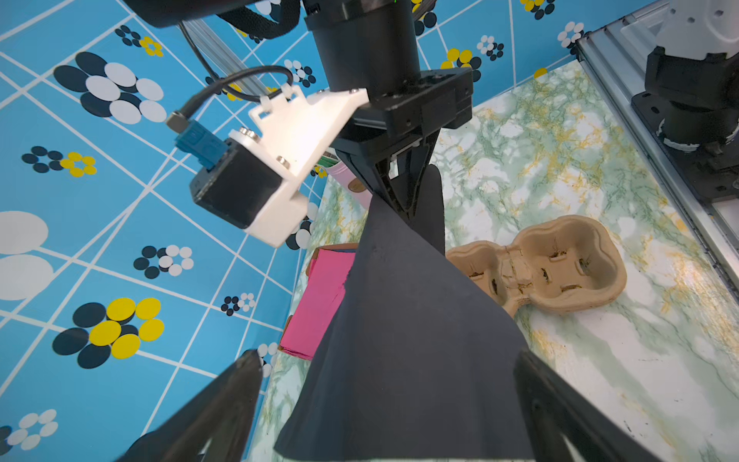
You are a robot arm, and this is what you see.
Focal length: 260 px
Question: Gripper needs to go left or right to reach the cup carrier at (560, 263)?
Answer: Right.

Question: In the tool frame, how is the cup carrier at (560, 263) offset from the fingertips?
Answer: Right 23.7cm, then down 12.0cm, then forward 21.9cm.

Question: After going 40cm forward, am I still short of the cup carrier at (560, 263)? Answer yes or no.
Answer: No.

